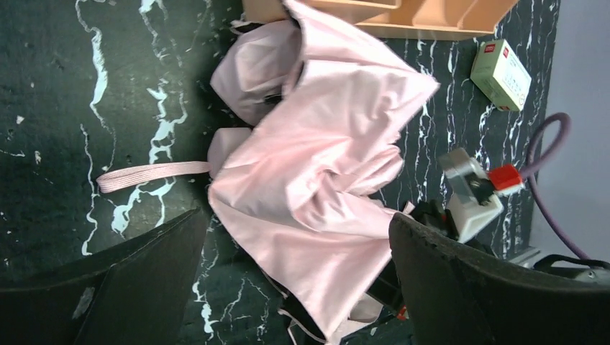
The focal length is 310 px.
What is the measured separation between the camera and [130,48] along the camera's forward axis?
21.4cm

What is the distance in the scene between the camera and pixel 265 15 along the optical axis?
0.757ft

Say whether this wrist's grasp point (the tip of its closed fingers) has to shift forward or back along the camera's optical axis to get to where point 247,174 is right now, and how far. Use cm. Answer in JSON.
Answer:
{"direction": "forward", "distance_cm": 6.8}

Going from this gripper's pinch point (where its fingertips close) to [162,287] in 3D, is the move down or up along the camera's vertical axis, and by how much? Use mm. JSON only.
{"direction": "down", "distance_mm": 19}

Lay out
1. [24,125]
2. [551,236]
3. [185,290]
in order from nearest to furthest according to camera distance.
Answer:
[185,290], [24,125], [551,236]

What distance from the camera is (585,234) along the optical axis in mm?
600

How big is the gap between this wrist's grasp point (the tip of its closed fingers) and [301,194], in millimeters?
53

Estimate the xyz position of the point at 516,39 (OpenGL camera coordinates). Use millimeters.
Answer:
(362, 226, -511)

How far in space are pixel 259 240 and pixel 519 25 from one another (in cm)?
56.5

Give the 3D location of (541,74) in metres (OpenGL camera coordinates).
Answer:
(0.457, 0.191, -0.580)

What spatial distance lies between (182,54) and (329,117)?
121mm

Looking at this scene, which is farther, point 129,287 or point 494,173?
point 494,173

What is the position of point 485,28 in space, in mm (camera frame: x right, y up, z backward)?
(239, 189, -394)

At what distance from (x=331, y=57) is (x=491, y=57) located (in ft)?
1.151

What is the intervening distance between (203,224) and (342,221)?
3.91 inches

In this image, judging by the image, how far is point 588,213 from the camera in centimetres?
59.1

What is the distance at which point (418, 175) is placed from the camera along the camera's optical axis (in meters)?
0.414

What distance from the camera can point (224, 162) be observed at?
212 millimetres

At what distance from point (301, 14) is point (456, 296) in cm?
16.3

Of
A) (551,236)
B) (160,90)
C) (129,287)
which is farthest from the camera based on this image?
(551,236)

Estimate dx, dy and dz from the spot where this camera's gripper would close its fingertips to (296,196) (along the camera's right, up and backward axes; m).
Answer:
(0.000, 0.004, -0.050)

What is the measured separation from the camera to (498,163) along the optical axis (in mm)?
533

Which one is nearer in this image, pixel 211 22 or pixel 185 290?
pixel 185 290

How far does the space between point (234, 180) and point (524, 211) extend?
0.654 metres

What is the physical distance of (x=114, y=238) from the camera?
0.738 ft

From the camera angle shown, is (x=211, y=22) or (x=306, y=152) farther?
(x=211, y=22)

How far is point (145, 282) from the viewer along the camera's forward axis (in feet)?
0.300
